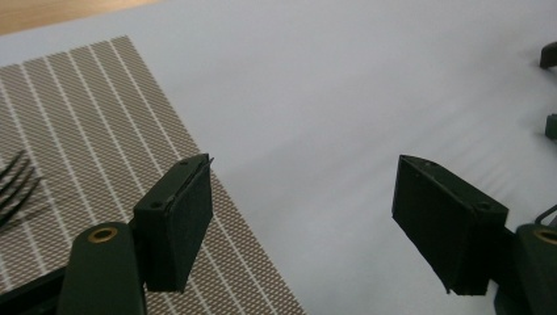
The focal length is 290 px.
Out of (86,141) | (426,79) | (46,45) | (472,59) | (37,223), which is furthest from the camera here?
(472,59)

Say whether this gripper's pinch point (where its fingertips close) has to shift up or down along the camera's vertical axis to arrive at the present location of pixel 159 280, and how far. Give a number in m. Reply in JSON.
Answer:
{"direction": "down", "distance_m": 0.025}

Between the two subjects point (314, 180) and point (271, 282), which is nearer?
point (271, 282)

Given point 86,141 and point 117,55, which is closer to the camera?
point 86,141

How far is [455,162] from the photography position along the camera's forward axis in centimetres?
20.3

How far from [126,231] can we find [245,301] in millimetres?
89

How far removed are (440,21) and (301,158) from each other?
0.225 m

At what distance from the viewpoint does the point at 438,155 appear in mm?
202

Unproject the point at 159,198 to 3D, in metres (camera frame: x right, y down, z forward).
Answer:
(-0.030, 0.011, 0.072)

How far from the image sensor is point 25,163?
14.4 centimetres

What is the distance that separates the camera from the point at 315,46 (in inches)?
8.92

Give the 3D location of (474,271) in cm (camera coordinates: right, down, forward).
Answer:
(4.9, 2.8, 7.0)

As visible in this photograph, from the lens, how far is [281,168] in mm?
172

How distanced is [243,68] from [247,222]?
0.109 metres

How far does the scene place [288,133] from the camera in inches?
7.27

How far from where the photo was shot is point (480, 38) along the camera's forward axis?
0.282 metres

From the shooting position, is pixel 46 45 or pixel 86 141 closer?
pixel 86 141

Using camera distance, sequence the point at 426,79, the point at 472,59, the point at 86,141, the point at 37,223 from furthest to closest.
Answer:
the point at 472,59 → the point at 426,79 → the point at 86,141 → the point at 37,223

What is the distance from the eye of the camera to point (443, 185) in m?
0.078

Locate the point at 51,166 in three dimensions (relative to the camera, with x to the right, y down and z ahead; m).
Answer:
(-0.116, 0.005, 0.146)

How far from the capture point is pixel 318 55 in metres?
0.223

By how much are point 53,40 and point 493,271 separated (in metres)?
0.247

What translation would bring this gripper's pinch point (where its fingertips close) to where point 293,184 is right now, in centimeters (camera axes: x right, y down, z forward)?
(-0.1, 1.0, 5.7)

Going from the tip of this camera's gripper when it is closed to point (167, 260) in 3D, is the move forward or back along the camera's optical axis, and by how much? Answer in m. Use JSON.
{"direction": "back", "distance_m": 0.042}

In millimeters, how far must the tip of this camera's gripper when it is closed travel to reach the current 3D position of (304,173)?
62

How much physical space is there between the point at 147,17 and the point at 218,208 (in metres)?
0.152

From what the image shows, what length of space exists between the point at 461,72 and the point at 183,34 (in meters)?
0.237
